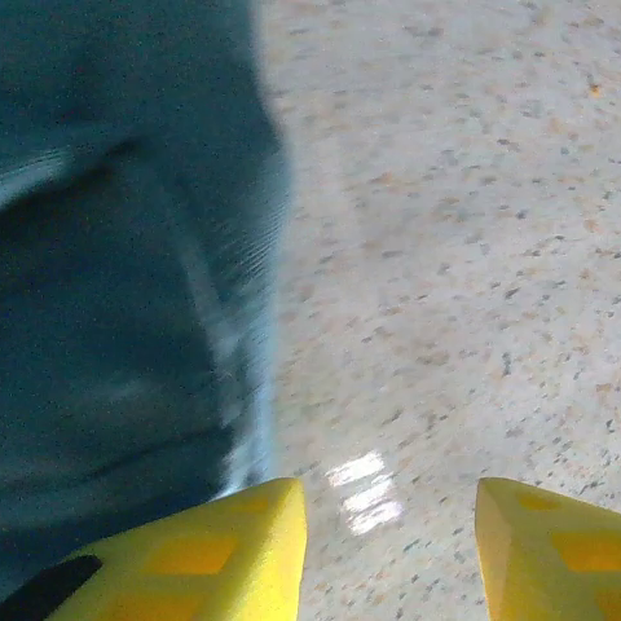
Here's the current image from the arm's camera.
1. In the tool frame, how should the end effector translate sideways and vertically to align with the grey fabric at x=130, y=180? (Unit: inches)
Go 2.3 inches left and 1.9 inches up.
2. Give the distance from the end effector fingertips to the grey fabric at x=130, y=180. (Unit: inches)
About 3.5 inches from the grey fabric.
